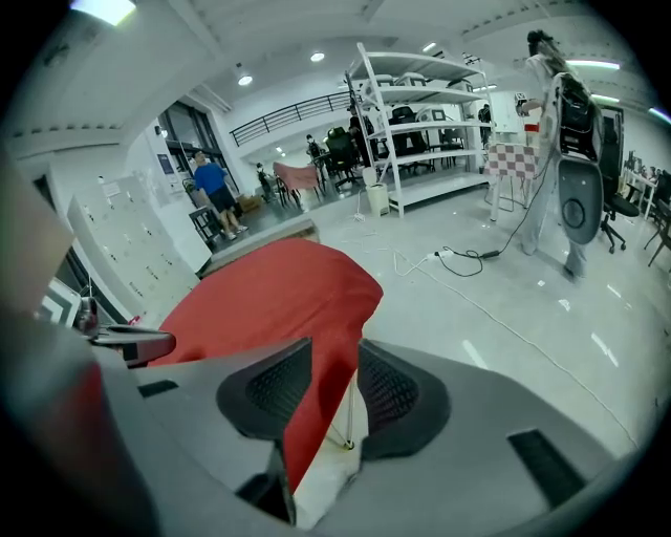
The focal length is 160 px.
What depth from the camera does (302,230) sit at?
1.871 meters

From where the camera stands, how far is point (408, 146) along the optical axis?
204.4 cm

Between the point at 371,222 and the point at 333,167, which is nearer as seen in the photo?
the point at 371,222

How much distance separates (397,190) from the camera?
1580 mm

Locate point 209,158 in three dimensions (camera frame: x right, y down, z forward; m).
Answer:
(-4.058, -3.373, 3.648)

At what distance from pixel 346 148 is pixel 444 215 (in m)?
2.126

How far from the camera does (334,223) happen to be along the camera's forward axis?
2149mm

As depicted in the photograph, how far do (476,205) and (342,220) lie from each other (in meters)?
1.756

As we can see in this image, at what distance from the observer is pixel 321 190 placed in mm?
3133

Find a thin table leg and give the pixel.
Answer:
(350, 416)

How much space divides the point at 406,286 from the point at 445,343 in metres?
0.415

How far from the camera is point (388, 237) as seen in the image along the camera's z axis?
147.7 centimetres

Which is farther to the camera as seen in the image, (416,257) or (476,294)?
(416,257)

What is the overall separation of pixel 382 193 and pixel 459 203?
3.275 ft

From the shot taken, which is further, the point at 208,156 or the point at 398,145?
the point at 208,156

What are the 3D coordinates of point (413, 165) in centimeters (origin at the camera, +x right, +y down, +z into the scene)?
(134.7, -175.2, 235.3)

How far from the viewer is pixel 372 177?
6.031 ft

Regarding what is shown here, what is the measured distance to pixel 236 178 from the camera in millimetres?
4944

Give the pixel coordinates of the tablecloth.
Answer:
(276, 298)
